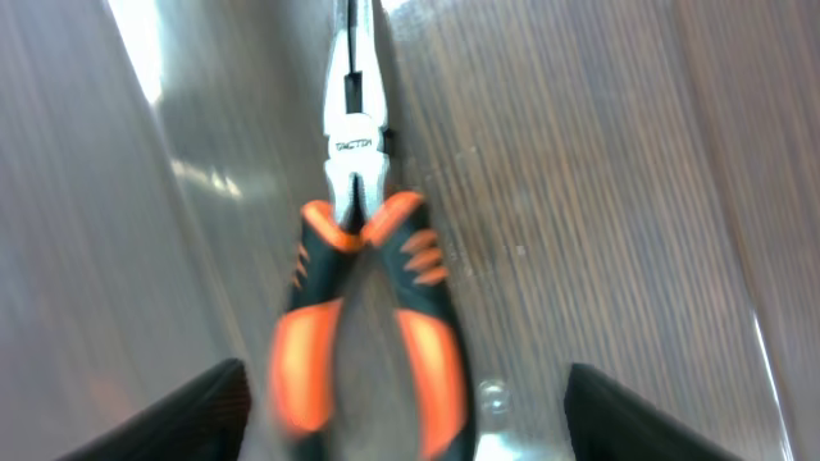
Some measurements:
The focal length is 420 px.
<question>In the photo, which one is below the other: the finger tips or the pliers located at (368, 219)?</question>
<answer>The finger tips.</answer>
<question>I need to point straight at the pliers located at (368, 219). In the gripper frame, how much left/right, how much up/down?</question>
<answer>Left by 1.0 cm, up by 2.6 cm.</answer>
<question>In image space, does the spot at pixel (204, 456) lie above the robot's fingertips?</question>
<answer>No.</answer>
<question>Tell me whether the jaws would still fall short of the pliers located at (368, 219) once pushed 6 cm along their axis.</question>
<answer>No.</answer>
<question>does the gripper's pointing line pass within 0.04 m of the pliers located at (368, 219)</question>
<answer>Yes.</answer>
